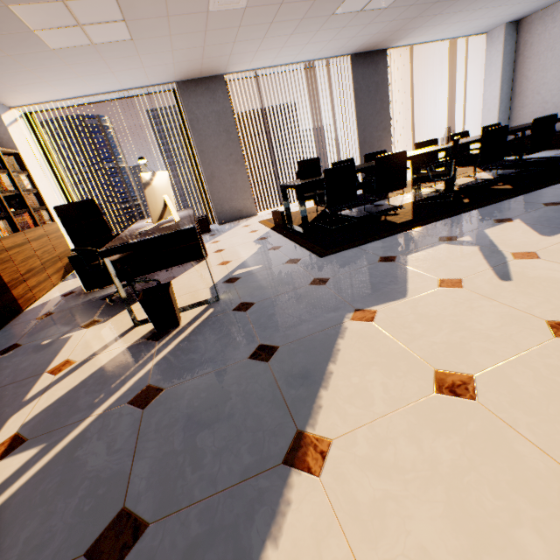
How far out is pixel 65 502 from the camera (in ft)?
3.87

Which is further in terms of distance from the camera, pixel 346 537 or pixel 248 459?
pixel 248 459

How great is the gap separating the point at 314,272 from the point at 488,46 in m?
9.06

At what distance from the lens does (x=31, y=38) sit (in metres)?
3.29

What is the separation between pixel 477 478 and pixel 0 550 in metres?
1.76

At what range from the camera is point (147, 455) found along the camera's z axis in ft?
4.28

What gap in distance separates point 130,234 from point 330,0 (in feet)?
14.0

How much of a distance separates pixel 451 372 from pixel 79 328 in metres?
3.23

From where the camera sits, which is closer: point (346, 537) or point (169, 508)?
point (346, 537)

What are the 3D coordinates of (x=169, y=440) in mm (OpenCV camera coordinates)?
(-536, 777, 1355)

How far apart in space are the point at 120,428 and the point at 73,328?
190 centimetres

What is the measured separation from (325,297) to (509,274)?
4.48 ft

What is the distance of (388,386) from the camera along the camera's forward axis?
138cm

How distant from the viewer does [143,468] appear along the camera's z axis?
125 cm

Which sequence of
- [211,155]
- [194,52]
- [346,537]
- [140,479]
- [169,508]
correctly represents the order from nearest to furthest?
[346,537], [169,508], [140,479], [194,52], [211,155]

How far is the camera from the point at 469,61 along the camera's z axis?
7875 mm

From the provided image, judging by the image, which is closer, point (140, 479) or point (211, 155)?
point (140, 479)

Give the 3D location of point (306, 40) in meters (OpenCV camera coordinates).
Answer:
(0.49, -4.40, 5.15)

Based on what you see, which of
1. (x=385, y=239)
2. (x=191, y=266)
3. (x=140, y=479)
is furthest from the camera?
(x=191, y=266)

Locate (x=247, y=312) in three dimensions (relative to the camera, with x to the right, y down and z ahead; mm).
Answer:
(-280, 280, 2391)

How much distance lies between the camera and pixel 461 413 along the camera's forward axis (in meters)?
1.17

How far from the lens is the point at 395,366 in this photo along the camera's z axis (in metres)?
1.49

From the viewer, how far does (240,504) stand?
1.03 meters
